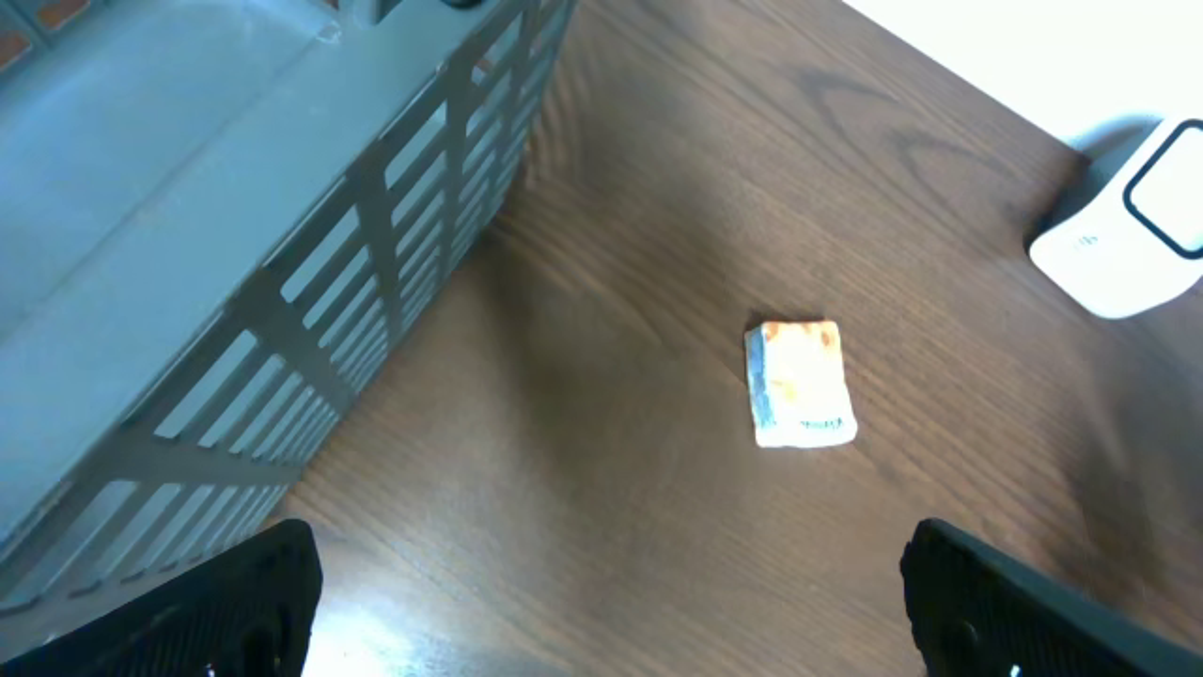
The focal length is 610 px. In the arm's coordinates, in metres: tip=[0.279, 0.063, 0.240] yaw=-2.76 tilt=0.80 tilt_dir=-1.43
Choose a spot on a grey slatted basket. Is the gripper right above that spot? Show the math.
Grey slatted basket: pixel (156, 461)
Going straight down, the gripper lands at: (492, 544)
Error right in the image ≈ -0.088 m
Error up in the image ≈ 0.018 m
Image right, in the arm's axes = (cos(yaw), sin(yaw)) = (cos(-2.76), sin(-2.76)) = (-0.928, -0.372)
Image up, in the arm's axes = (-sin(yaw), cos(yaw)) = (0.372, -0.928)
Move = error right · image right + error up · image up = -0.088 · (-0.928, -0.372) + 0.018 · (0.372, -0.928) = (0.088, 0.016) m
Target = tip + move = (0.279, 0.063) + (0.088, 0.016) = (0.367, 0.079) m
Distance to move = √(0.088² + 0.016²) = 0.089 m
Lined up (within 0.02 m)? 0.089 ≥ 0.02, so no
